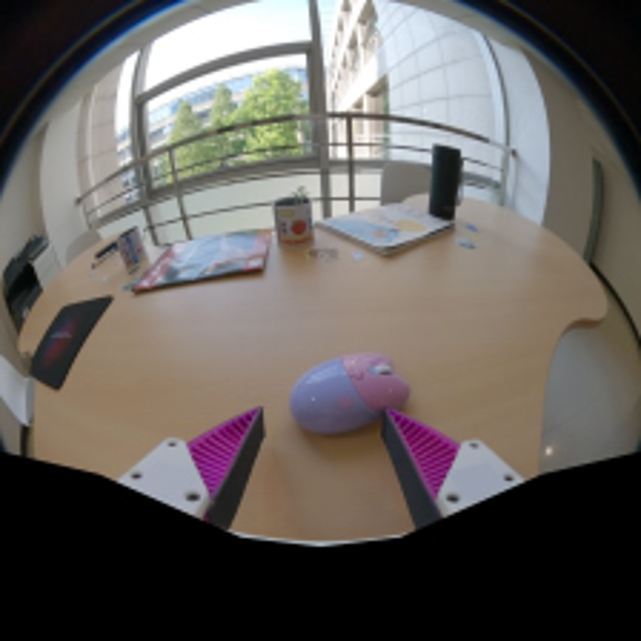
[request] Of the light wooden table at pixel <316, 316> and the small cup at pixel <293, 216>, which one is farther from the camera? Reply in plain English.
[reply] Checking the small cup at pixel <293, 216> against the light wooden table at pixel <316, 316>, the farther from the camera turns out to be the small cup.
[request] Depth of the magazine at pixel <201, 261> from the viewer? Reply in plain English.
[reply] Measured from the camera, the magazine at pixel <201, 261> is 0.436 m away.
